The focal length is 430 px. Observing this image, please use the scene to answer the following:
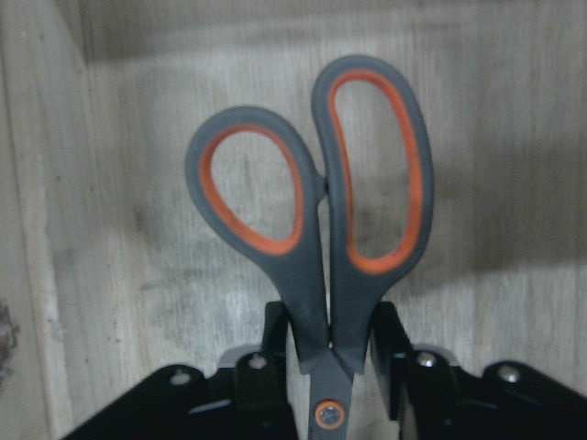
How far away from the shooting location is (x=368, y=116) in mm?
173

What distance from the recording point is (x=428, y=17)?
16.8 cm

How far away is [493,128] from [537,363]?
0.330 feet

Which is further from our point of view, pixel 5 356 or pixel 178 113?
pixel 178 113

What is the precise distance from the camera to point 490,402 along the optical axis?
0.331ft

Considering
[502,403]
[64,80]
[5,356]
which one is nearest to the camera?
[502,403]

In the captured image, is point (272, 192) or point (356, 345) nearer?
point (356, 345)

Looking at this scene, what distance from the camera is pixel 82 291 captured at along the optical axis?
0.548ft

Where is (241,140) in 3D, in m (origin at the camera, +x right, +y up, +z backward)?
(-0.025, 0.032, -0.177)

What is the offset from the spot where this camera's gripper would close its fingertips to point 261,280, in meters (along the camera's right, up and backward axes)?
(-0.028, 0.013, -0.024)

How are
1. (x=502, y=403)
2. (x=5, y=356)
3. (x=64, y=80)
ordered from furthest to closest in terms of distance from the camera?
(x=64, y=80) → (x=5, y=356) → (x=502, y=403)

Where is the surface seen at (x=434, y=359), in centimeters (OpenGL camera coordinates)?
(3.4, -3.6, -10.9)

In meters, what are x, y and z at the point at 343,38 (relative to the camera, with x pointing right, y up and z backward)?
(0.017, 0.072, -0.171)

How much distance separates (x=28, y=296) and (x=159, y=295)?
0.051 meters

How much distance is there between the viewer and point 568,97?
16.9cm

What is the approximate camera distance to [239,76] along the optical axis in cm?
17.5

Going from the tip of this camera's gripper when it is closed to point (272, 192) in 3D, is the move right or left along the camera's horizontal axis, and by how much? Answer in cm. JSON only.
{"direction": "left", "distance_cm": 2.3}

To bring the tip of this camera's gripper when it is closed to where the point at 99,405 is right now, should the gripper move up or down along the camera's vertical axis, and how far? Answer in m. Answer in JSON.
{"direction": "down", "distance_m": 0.038}

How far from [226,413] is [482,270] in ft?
0.433

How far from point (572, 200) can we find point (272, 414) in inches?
6.07

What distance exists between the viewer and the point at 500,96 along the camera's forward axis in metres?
0.170

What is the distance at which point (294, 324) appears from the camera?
146mm

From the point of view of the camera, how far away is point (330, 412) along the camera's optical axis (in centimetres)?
15.3

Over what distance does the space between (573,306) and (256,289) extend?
0.437ft

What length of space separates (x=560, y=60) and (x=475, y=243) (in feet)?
0.260

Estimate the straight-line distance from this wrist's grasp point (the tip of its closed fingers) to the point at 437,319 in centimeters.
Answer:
5.1

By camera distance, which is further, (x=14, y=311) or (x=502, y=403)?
(x=14, y=311)
